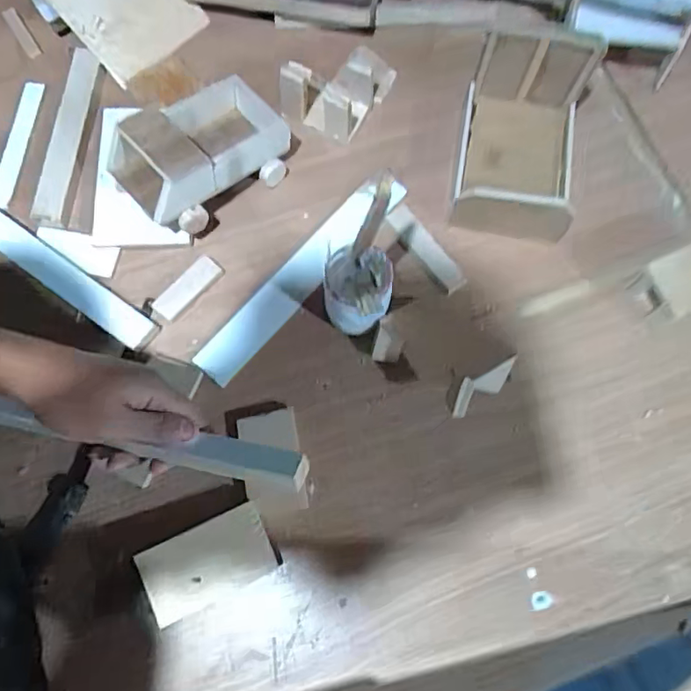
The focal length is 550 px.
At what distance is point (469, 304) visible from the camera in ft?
1.886

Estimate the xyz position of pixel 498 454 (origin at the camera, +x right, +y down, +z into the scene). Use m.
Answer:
(0.149, 0.107, 0.533)

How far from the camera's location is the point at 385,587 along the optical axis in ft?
1.644

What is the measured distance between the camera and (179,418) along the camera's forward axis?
0.393 meters

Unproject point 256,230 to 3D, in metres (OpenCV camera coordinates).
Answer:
(-0.098, -0.126, 0.599)

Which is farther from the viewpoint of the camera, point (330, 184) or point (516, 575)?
point (330, 184)

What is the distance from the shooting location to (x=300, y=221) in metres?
0.604

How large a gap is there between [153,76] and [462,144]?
36.2 cm

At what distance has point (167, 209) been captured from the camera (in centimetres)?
54.4

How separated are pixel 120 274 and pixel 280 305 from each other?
176mm

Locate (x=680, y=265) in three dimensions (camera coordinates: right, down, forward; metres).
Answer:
(0.324, -0.077, 0.530)

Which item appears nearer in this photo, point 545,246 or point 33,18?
point 545,246

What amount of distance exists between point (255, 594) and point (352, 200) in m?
0.410

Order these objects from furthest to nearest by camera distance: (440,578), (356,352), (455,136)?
(455,136), (356,352), (440,578)

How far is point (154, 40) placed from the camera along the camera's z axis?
680 mm

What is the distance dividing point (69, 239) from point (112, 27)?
262mm

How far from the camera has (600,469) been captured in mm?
531

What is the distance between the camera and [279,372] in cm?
56.1

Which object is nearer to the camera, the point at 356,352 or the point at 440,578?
the point at 440,578

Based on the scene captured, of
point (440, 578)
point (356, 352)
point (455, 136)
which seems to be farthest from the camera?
point (455, 136)

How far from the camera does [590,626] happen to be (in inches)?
19.30

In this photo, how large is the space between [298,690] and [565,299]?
0.455m

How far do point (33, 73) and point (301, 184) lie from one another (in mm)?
359
